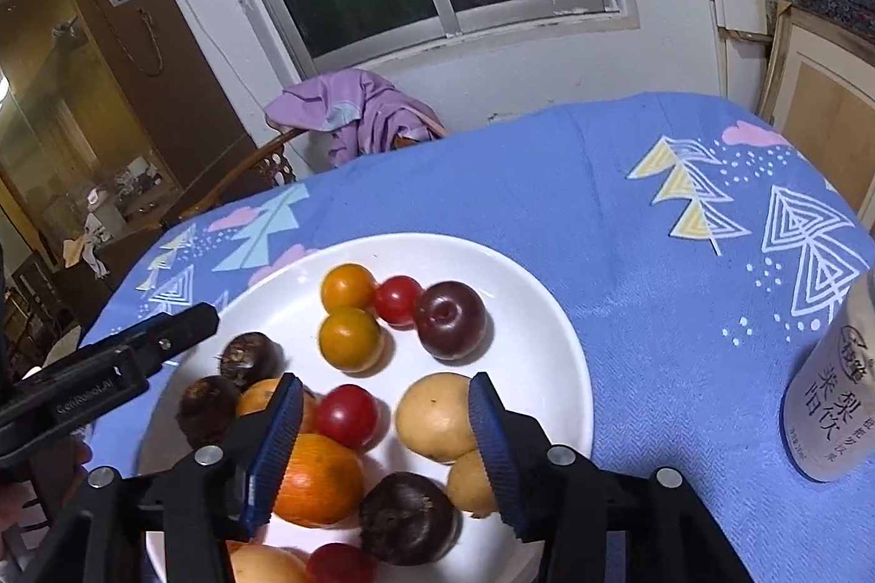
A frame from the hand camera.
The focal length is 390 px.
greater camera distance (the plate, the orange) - The plate
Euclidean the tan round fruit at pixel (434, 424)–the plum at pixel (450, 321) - 0.053 m
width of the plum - 0.036 m
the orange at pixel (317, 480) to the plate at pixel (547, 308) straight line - 0.127 m
